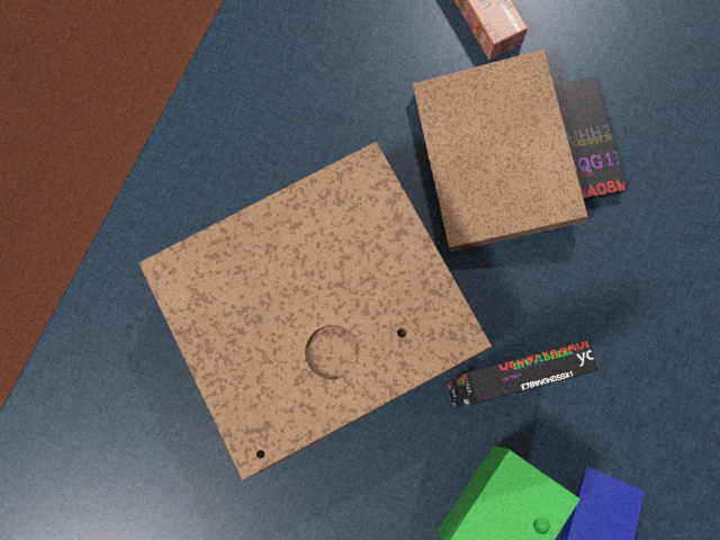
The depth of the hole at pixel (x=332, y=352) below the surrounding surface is 0.7 cm.
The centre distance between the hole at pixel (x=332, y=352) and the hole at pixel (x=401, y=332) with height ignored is 4.6 cm.
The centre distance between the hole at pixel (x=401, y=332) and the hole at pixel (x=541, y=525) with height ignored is 14.6 cm.
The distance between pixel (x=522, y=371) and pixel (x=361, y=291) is 12.6 cm.
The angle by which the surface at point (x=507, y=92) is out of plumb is 81°.
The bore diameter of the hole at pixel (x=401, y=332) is 0.6 cm.
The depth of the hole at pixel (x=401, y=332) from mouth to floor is 0.9 cm.
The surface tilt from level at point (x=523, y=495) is 0°.
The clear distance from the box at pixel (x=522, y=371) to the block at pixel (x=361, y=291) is 0.7 cm.
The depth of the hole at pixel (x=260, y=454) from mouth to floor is 0.8 cm.
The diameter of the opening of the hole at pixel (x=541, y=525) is 1.0 cm.
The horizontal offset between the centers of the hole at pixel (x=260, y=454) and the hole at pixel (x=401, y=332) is 11.8 cm.
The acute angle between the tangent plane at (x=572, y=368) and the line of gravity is 90°.
